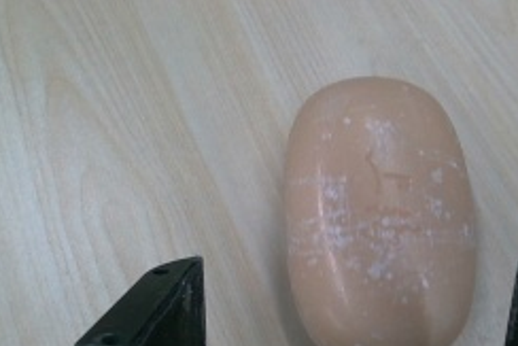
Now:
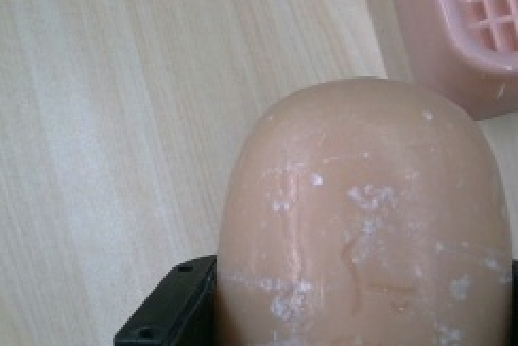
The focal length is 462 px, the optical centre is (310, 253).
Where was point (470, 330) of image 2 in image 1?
moved
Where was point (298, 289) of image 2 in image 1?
moved
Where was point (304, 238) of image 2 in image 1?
moved
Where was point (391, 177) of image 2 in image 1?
moved
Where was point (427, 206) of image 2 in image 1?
moved
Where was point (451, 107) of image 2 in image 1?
moved
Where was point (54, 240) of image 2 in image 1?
[132, 39]
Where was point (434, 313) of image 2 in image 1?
moved
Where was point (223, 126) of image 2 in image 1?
out of view
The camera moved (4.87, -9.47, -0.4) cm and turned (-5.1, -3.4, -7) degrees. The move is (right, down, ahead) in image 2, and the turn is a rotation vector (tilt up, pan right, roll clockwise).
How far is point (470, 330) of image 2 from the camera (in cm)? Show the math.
Match in image 1: it moved, so can't triangulate
Depth ≈ 7.5 cm
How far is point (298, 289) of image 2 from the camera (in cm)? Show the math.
Match in image 1: it moved, so can't triangulate
Depth ≈ 7.2 cm
